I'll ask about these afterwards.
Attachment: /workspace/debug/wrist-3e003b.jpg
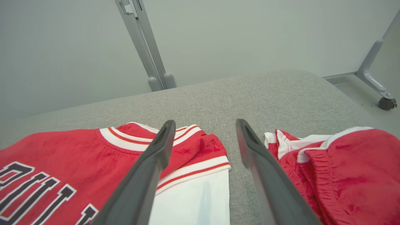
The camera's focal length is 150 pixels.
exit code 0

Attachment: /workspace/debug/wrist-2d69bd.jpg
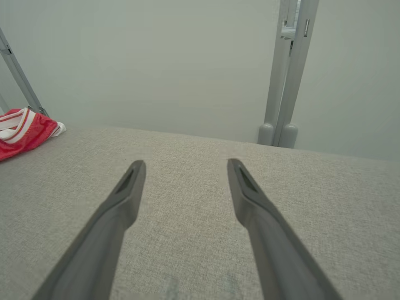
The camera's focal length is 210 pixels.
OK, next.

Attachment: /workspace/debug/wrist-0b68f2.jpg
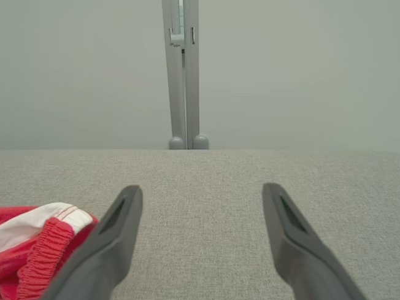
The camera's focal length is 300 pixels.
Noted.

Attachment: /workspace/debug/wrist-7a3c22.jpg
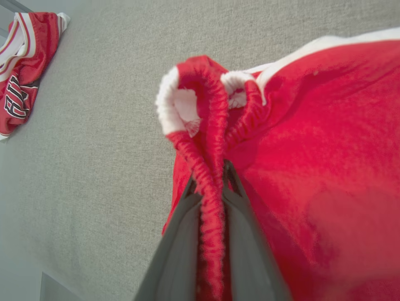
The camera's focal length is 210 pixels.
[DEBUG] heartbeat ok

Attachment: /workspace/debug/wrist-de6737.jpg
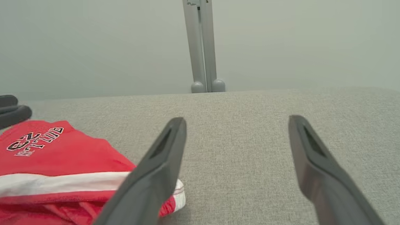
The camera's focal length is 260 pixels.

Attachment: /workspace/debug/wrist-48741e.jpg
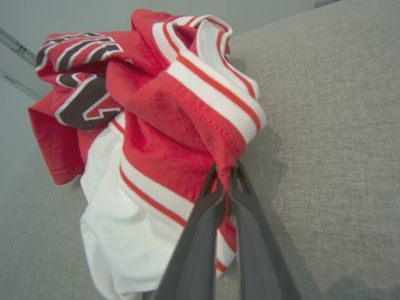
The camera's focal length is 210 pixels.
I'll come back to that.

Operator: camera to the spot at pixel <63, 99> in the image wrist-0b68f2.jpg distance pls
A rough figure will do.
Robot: 710 mm
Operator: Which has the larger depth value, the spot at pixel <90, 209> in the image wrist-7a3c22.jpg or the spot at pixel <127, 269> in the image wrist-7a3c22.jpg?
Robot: the spot at pixel <90, 209> in the image wrist-7a3c22.jpg
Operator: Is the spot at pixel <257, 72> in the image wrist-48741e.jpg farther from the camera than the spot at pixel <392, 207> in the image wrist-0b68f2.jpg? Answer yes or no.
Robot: no
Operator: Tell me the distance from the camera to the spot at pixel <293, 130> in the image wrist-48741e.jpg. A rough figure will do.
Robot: 129 mm
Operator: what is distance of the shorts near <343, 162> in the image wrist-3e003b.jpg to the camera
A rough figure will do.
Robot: 144 mm
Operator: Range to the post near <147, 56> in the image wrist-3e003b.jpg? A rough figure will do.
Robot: 537 mm
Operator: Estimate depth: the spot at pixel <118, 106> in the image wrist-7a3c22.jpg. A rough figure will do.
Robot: 223 mm
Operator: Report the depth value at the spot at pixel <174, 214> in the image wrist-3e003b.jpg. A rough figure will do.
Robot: 154 mm
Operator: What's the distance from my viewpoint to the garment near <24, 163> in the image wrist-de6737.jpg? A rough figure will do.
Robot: 293 mm
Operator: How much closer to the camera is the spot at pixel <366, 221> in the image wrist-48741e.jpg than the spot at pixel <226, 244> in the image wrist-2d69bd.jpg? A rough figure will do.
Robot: 104 mm
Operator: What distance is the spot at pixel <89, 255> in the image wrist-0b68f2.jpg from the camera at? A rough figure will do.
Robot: 77 mm
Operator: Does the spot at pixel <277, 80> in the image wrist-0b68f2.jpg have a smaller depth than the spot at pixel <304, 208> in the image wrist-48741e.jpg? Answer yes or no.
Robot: no
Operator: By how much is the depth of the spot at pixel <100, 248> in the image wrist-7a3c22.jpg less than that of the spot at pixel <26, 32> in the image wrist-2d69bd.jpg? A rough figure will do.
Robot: 410 mm
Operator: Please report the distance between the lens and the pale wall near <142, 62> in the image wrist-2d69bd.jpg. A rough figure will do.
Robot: 579 mm
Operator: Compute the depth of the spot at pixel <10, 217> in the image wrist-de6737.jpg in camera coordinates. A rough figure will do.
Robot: 246 mm
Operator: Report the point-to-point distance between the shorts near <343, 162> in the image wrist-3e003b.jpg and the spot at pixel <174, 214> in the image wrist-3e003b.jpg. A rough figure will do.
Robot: 176 mm
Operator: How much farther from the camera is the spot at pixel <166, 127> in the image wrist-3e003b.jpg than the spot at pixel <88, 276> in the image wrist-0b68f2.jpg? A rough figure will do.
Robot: 30 mm
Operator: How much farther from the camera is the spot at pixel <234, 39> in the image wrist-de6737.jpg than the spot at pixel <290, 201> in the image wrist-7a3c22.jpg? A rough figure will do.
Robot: 567 mm
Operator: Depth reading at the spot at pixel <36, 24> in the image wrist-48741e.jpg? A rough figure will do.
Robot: 660 mm
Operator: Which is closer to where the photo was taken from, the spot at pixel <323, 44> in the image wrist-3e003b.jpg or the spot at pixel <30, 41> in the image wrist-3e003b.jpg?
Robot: the spot at pixel <30, 41> in the image wrist-3e003b.jpg
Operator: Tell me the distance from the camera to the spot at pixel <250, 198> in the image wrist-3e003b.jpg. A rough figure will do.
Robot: 158 mm
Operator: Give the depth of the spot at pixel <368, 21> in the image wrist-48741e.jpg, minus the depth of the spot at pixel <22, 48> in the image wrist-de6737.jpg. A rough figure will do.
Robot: -590 mm
